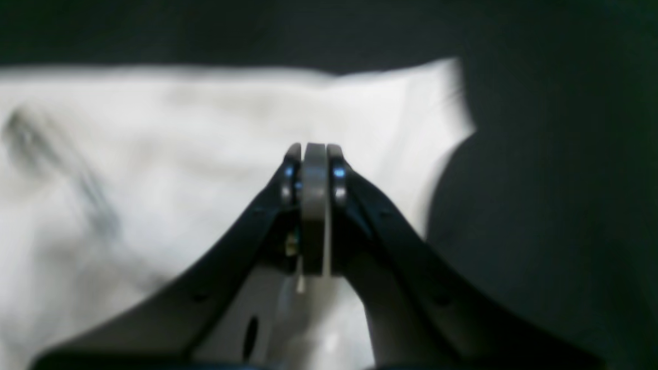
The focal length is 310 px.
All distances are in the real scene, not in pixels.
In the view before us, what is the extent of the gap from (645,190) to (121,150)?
256mm

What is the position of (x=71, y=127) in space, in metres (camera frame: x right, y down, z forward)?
(-0.124, -0.028, 0.143)

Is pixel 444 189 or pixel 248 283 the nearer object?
pixel 248 283

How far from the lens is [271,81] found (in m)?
0.146

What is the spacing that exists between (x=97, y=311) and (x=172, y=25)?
0.143m

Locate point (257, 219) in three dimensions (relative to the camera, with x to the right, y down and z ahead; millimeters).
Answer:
(-19, 9, 80)

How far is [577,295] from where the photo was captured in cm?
15.0

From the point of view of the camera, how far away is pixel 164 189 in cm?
14.4

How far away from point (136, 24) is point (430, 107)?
0.147 m

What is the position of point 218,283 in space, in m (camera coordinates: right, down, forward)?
(-0.022, 0.020, 0.060)

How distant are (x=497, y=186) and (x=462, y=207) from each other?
0.020 m

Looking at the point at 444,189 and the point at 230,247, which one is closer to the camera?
the point at 230,247

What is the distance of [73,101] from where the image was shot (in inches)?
5.64

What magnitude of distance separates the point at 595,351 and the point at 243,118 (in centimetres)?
20.6

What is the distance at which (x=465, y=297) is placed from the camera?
0.192ft

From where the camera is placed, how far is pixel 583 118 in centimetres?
15.1

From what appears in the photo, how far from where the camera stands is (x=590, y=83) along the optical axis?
0.152m

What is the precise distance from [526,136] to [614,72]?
5.5 cm

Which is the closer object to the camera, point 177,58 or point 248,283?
point 248,283

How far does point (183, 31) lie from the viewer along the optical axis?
146 millimetres

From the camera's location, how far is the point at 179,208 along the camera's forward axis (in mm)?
144
